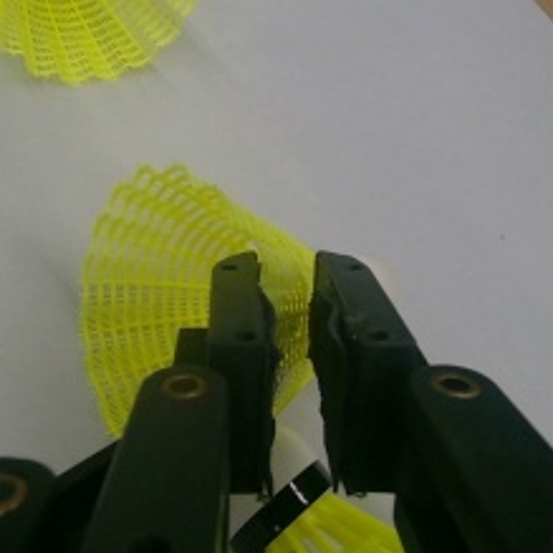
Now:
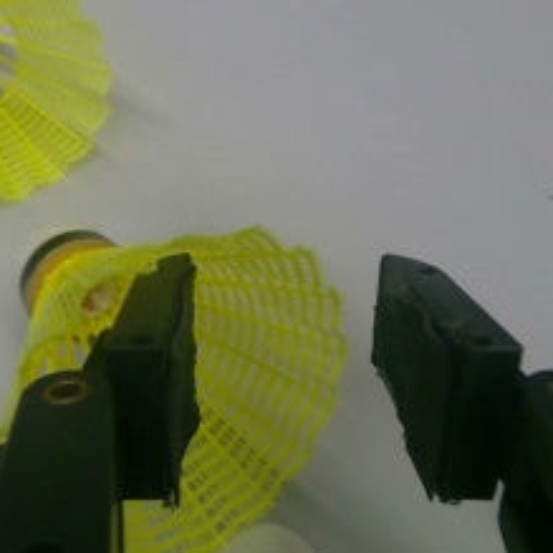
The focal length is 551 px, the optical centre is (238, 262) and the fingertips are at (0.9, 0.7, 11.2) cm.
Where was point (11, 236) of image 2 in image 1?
[58, 116]
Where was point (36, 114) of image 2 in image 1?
[102, 10]
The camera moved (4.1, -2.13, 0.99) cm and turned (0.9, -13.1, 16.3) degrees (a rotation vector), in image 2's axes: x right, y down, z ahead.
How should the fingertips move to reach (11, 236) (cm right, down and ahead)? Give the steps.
Same point in image 1: (58, 116)
Lens distortion: small
Without the rotation = (58, 116) rotated by (-0.9, 13.1, -16.3) degrees = (159, 169)
Disparity in x = 159 - 11 = 148 px
Pixels from centre = 159 - 238 = -79 px
Depth = (focal length * move right - pixels from centre * move ahead) / disparity = (551 * 4.1 - (-79) * 0.99) / 148 = (2259.1 - (-78.21)) / 148 = 2337.31 / 148 = 15.8 cm
Right of the camera = (x - centre x) * depth / focal length = (11 - 238) * 15.8 / 551 = -6.5 cm
Down from the camera = (y - centre y) * depth / focal length = (236 - 262) * 15.8 / 551 = -0.7 cm
Offset = (right, down, depth) - fingertips = (-6.5, -0.7, 15.8) - (0.9, 0.7, 11.2) = (-7.4, -1.4, 4.6) cm
Between the fingers? no
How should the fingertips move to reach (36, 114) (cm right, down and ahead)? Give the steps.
Same point in image 1: (102, 10)
Lens distortion: small
Without the rotation = (102, 10) rotated by (-0.9, 13.1, -16.3) degrees = (169, 59)
Disparity in x = 169 - 36 = 133 px
Pixels from centre = 169 - 238 = -69 px
Depth = (focal length * move right - pixels from centre * move ahead) / disparity = (551 * 4.1 - (-69) * 0.99) / 133 = (2259.1 - (-68.31)) / 133 = 2327.41 / 133 = 17.5 cm
Right of the camera = (x - centre x) * depth / focal length = (36 - 238) * 17.5 / 551 = -6.4 cm
Down from the camera = (y - centre y) * depth / focal length = (114 - 262) * 17.5 / 551 = -4.7 cm
Offset = (right, down, depth) - fingertips = (-6.4, -4.7, 17.5) - (0.9, 0.7, 11.2) = (-7.3, -5.4, 6.3) cm
Between the fingers? no
